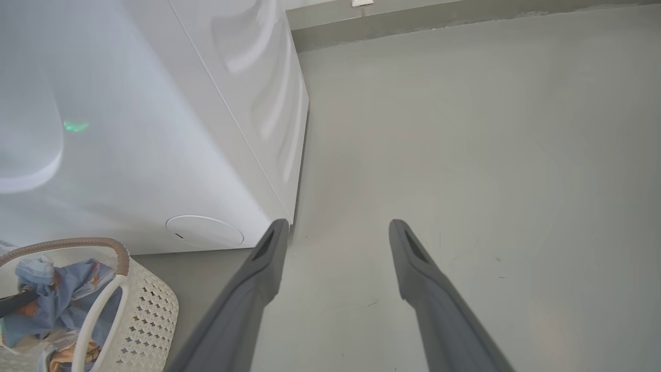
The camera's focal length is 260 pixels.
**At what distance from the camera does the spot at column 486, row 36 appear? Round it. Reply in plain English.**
Relative to the camera, the spot at column 486, row 36 sits at a depth of 66 cm.

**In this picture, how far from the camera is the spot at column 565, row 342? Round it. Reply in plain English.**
In this image, the depth of the spot at column 565, row 342 is roughly 27 cm.

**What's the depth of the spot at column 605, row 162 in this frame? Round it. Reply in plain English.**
The camera is separated from the spot at column 605, row 162 by 39 cm.

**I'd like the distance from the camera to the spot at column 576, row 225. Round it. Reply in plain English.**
From the viewpoint of this photo, the spot at column 576, row 225 is 34 cm away.

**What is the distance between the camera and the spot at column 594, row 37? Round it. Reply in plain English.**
The camera is separated from the spot at column 594, row 37 by 58 cm.

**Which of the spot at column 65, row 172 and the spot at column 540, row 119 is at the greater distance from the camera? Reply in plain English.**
Between the spot at column 65, row 172 and the spot at column 540, row 119, the object deeper in the scene is the spot at column 540, row 119.

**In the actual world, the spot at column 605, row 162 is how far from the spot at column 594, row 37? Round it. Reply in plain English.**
The direct distance between the spot at column 605, row 162 and the spot at column 594, row 37 works out to 43 cm.

